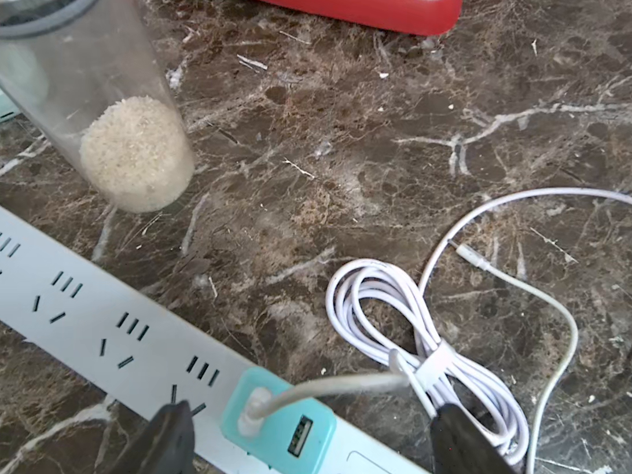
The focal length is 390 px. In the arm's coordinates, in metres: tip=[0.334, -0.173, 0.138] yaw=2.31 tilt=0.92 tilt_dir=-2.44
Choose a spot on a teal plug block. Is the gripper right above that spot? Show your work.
Teal plug block: at (281, 440)
Spot straight below the gripper: (302, 417)
Error right in the image ≈ -0.007 m
Error up in the image ≈ -0.008 m
Image right, in the arm's axes = (cos(yaw), sin(yaw)) = (cos(2.31), sin(2.31)) = (-0.674, 0.739)
Image up, in the arm's axes = (-sin(yaw), cos(yaw)) = (-0.739, -0.674)
Move = error right × image right + error up × image up = -0.007 × (-0.674, 0.739) + (-0.008) × (-0.739, -0.674) = (0.011, 0.000) m
Goal = tip + move = (0.334, -0.173) + (0.011, 0.000) = (0.345, -0.173) m
Length of the move = √(0.011² + 0.000²) = 0.011 m
Lined up (within 0.02 m)? 0.011 < 0.02, so yes
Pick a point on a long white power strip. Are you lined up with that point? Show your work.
Long white power strip: at (47, 278)
Spot straight below the gripper: (302, 417)
Error right in the image ≈ -0.132 m
Error up in the image ≈ 0.060 m
Image right, in the arm's axes = (cos(yaw), sin(yaw)) = (cos(2.31), sin(2.31)) = (-0.674, 0.739)
Image up, in the arm's axes = (-sin(yaw), cos(yaw)) = (-0.739, -0.674)
Move = error right × image right + error up × image up = -0.132 × (-0.674, 0.739) + 0.060 × (-0.739, -0.674) = (0.045, -0.138) m
Goal = tip + move = (0.334, -0.173) + (0.045, -0.138) = (0.379, -0.311) m
Length of the move = √(0.045² + (-0.138)²) = 0.145 m
Lined up (within 0.02 m)? 0.145 ≥ 0.02, so no
